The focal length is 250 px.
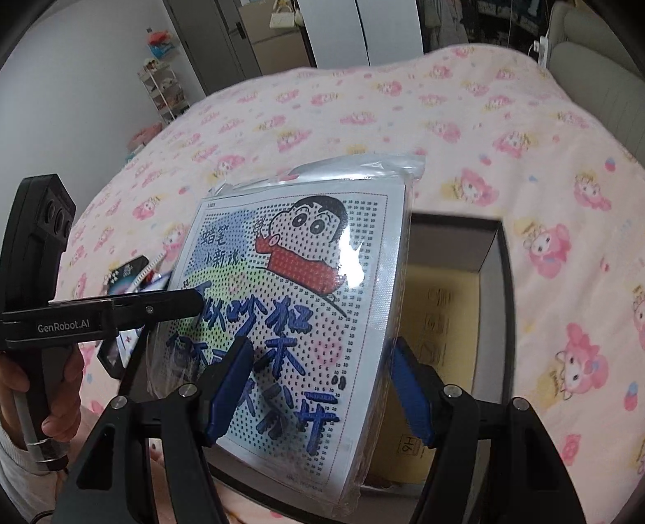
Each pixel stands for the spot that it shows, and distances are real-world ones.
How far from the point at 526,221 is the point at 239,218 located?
0.335m

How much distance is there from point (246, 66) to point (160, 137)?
168.6 cm

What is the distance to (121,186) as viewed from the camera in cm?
67.0

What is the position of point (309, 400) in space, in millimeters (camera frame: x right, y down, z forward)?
(-6, 61, 100)

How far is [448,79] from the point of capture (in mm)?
555

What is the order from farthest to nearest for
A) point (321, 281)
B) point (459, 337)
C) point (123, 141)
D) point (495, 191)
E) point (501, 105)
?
point (123, 141), point (501, 105), point (495, 191), point (459, 337), point (321, 281)

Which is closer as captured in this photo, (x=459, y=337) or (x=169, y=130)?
(x=459, y=337)

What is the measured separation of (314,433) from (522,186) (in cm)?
40.5

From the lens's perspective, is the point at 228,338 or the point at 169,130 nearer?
the point at 228,338

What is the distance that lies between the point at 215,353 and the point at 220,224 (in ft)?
0.299

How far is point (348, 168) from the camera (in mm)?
147

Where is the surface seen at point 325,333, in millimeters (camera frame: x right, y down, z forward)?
(2, 32, 109)

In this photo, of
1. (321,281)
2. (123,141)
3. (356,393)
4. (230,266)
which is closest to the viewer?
(356,393)

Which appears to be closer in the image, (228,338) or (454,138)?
(228,338)

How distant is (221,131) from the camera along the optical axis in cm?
66.6

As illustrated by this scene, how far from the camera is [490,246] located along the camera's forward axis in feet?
0.627

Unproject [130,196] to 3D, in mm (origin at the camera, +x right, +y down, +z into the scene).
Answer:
(-575, -204, 584)

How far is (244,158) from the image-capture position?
0.507m

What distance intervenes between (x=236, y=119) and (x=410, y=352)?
0.842 meters

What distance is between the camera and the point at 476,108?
0.444 m

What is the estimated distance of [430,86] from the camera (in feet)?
1.868

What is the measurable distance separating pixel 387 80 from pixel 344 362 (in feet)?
2.669

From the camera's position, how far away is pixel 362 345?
10.1 centimetres
